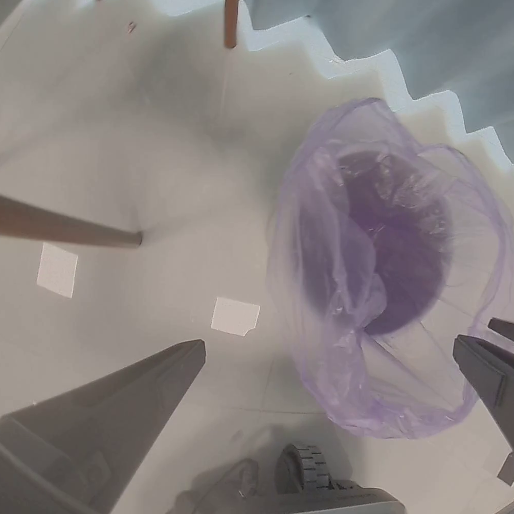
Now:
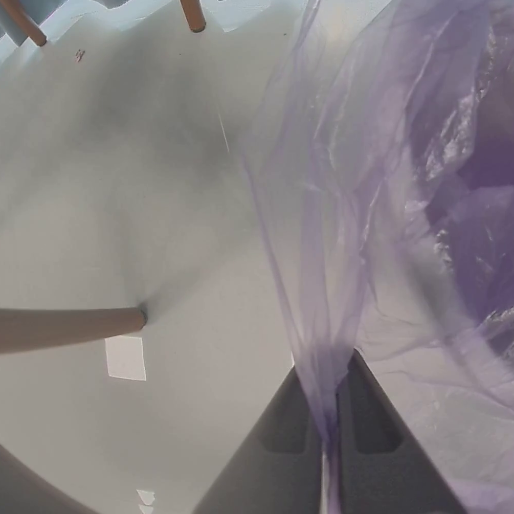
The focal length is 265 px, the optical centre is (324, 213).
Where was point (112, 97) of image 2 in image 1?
[151, 75]
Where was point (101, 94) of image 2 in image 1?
[143, 68]
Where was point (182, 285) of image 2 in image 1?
[171, 227]
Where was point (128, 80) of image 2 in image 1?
[167, 66]
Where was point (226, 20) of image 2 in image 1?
[253, 44]
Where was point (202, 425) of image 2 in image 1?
[155, 322]
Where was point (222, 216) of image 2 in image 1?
[209, 191]
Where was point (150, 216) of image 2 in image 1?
[161, 175]
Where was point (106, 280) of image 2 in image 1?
[117, 209]
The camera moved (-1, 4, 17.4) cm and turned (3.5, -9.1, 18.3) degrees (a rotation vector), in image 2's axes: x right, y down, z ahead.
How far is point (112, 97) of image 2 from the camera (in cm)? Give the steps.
Same point in image 1: (151, 75)
Lens distortion: too large to triangulate
Depth by eye ≈ 30.3 cm
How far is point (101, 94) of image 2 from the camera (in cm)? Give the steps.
Same point in image 1: (143, 68)
Lens distortion: too large to triangulate
Depth by eye ≈ 30.1 cm
